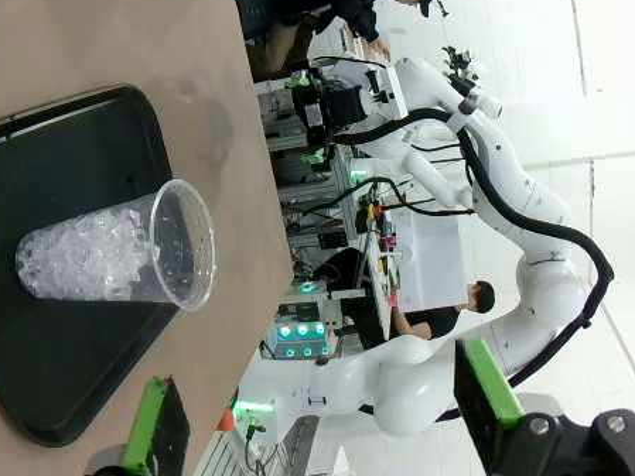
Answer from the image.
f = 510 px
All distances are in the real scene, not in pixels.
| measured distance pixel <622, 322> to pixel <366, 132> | 3.77 m |
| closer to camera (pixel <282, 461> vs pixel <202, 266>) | Pixel <202, 266> |
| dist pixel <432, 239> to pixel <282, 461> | 1.78 m |
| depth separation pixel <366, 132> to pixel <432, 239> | 1.94 m |
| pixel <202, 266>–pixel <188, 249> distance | 0.02 m |
